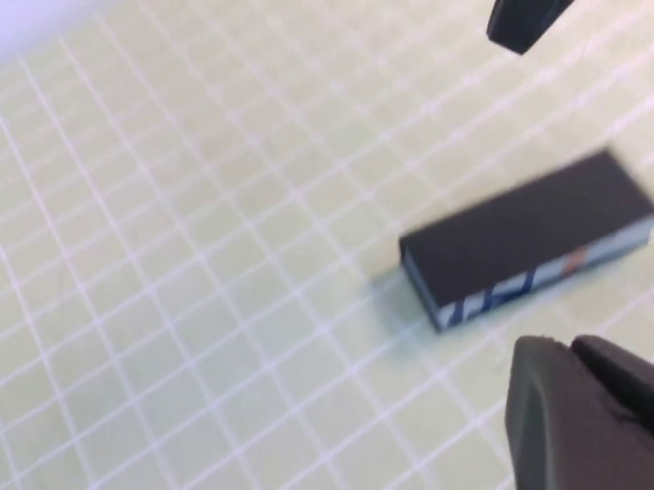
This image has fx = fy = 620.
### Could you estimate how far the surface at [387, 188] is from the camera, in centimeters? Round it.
52 cm

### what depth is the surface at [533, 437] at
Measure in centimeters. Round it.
10 cm

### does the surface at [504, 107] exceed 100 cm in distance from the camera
No

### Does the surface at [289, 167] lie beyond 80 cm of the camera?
No

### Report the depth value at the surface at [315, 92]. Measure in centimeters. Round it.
59 cm

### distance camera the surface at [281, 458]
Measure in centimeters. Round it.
42 cm

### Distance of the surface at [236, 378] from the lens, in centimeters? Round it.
46 cm

